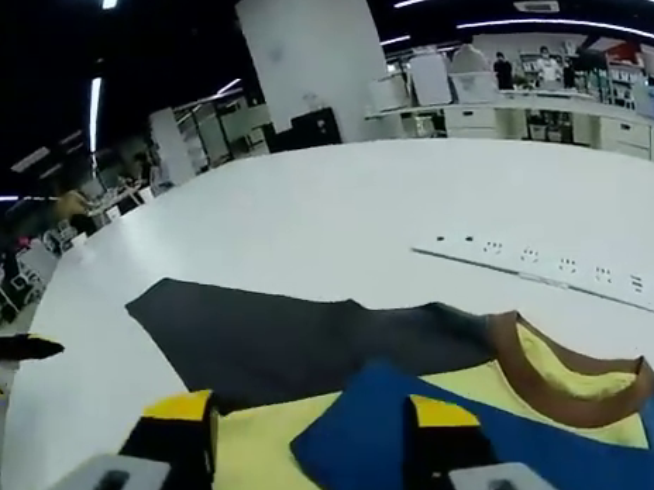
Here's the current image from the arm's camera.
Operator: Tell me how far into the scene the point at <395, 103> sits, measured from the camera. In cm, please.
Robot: 209.8 centimetres
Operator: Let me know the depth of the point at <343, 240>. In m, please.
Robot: 0.381 metres
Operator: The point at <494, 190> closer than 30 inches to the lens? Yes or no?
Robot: Yes
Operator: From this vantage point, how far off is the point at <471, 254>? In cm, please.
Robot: 27.9 centimetres
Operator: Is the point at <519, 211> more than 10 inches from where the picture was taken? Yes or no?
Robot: Yes
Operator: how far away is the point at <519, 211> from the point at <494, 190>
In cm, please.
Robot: 8.6 centimetres
